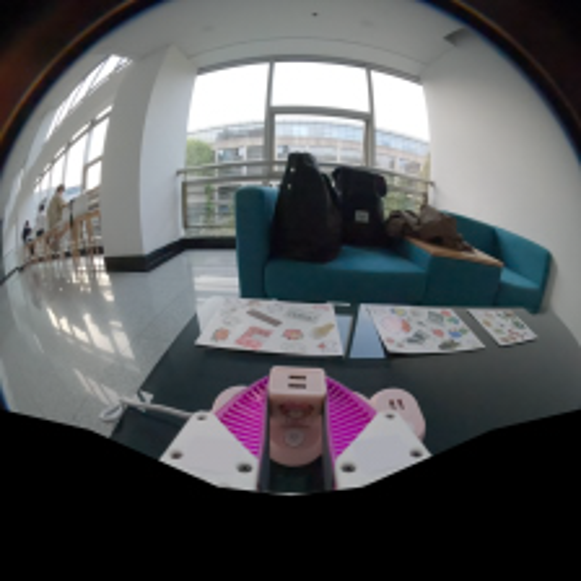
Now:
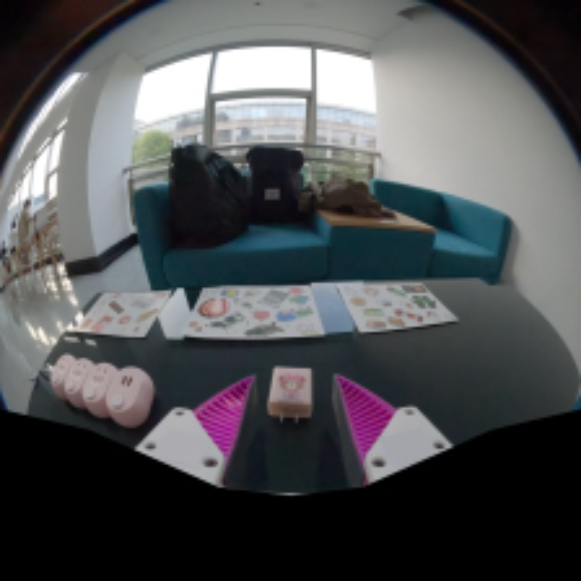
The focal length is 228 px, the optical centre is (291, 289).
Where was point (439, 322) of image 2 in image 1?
[529, 338]
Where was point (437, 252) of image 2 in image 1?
[501, 284]
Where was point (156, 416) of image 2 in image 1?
hidden
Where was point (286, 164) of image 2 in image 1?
[373, 188]
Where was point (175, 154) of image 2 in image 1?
[295, 159]
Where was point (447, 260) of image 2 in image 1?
[507, 291]
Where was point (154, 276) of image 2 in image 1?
[249, 285]
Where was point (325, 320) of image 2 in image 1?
[478, 336]
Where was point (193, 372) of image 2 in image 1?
[423, 385]
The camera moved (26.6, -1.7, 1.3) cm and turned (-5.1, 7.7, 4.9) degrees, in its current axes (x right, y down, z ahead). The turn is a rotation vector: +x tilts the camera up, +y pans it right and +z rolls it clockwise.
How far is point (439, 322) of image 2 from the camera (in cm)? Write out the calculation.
Same point in image 1: (529, 338)
Lens distortion: too large to triangulate
Estimated depth ≈ 33.4 cm
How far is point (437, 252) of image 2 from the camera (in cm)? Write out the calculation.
Same point in image 1: (501, 284)
Lens distortion: too large to triangulate
Estimated depth ≈ 81.2 cm
